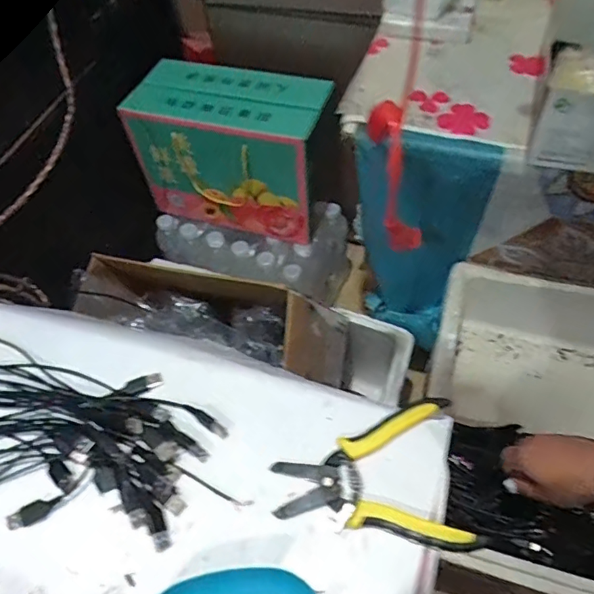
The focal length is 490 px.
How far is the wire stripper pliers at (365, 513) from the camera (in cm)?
40.9
